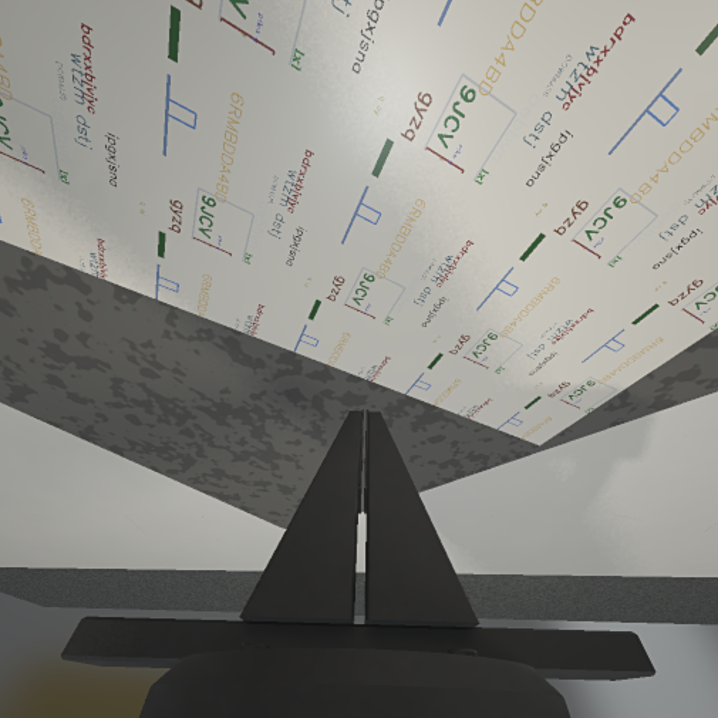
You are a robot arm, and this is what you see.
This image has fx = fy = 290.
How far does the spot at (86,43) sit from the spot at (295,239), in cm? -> 5.8 cm.
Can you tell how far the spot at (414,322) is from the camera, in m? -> 0.103 m.
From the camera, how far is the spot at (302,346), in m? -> 0.114 m.
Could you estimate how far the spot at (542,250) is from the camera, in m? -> 0.085 m.
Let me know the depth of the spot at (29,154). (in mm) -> 77 mm.
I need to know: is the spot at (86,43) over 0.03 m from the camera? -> Yes.
